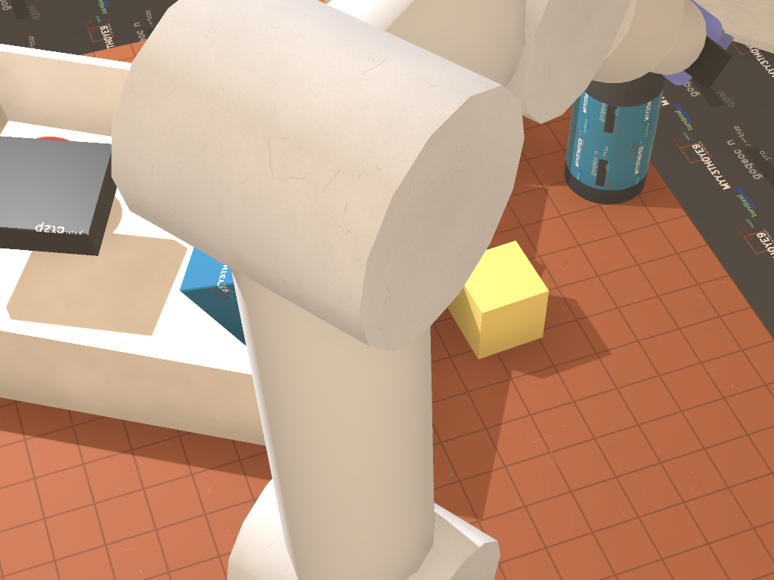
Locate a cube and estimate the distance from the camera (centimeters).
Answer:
(501, 302), 94.3 centimeters

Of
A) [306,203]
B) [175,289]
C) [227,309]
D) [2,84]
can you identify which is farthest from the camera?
[2,84]

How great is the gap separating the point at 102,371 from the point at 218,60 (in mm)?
509

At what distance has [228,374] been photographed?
34.52 inches

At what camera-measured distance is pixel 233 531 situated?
88.6cm

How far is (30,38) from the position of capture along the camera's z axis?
260.0 centimetres

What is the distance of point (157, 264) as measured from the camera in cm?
102.6

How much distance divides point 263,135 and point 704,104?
85.49 inches

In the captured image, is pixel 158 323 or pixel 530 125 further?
pixel 530 125

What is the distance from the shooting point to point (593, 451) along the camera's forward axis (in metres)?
0.93

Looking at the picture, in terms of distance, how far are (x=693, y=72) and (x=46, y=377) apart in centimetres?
46.0

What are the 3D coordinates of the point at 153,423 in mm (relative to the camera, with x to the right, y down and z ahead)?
(-153, 87, 936)

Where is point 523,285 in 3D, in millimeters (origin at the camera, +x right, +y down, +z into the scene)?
(91, -3, 952)

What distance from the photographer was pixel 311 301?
432 mm

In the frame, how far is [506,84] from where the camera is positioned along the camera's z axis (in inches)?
21.23

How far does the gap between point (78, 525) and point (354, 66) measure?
54.6 cm

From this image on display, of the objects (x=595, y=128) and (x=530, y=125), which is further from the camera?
(x=530, y=125)

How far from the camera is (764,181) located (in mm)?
2364
